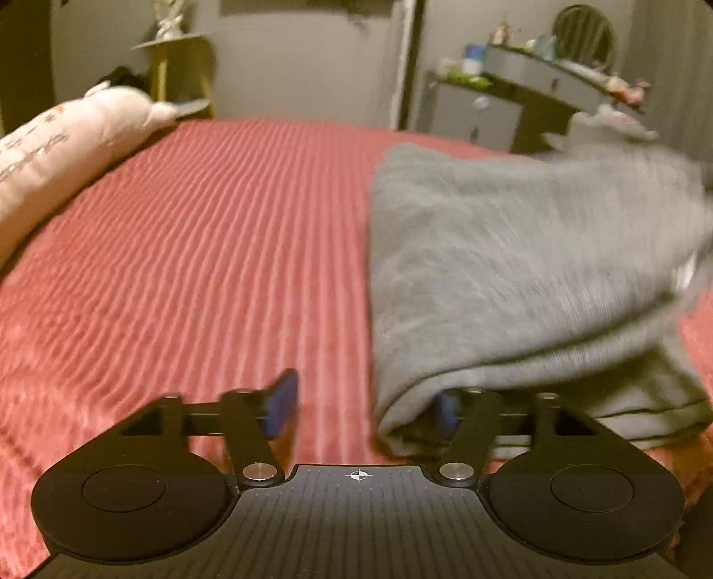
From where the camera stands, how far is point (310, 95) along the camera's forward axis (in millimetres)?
1647

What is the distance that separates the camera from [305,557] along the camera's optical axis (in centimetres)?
4.2

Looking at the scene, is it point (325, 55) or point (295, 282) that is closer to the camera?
point (295, 282)

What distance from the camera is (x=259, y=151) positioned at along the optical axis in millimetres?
428

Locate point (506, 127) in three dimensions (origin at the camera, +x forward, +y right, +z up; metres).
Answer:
(1.292, 0.669, 0.784)

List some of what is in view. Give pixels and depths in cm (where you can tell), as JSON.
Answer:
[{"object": "grey pants", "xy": [513, 267]}, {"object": "bed", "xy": [201, 223], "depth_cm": 29.6}]

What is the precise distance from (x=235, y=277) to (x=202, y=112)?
1.873m

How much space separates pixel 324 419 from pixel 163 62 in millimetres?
1850

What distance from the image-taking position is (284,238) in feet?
0.951

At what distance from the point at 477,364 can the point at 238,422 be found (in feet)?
0.293

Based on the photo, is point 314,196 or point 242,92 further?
point 242,92

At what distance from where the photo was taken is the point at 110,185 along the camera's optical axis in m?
0.338

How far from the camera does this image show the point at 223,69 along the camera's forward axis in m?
1.501

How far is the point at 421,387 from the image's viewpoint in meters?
0.124

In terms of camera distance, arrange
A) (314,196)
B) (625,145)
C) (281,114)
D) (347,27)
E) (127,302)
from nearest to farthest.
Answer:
1. (127,302)
2. (314,196)
3. (625,145)
4. (347,27)
5. (281,114)

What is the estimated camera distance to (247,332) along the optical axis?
21.7 centimetres

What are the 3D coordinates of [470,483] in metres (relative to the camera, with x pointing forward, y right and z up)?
(0.061, 0.023, -0.039)

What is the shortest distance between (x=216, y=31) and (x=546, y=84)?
1.781m
